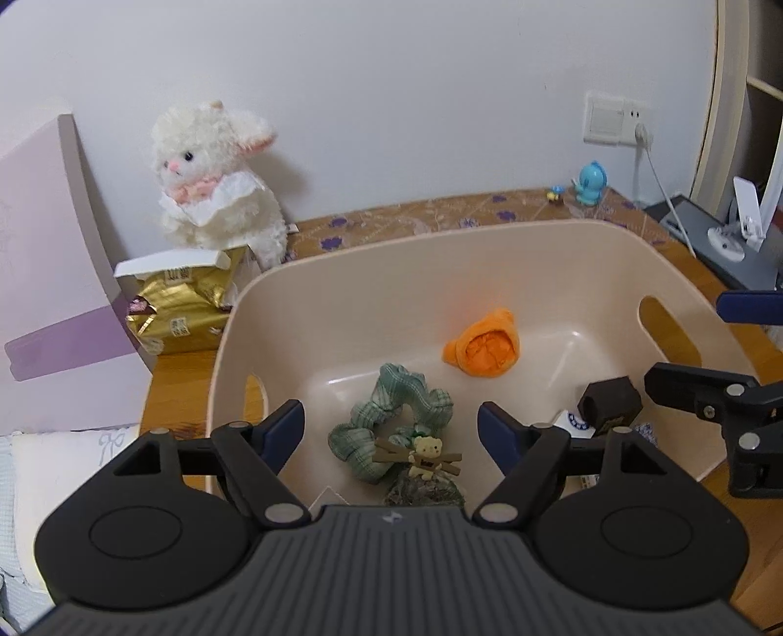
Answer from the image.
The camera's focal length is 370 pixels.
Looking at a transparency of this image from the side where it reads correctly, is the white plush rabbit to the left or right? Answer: left
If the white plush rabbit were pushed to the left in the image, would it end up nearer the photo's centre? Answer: no
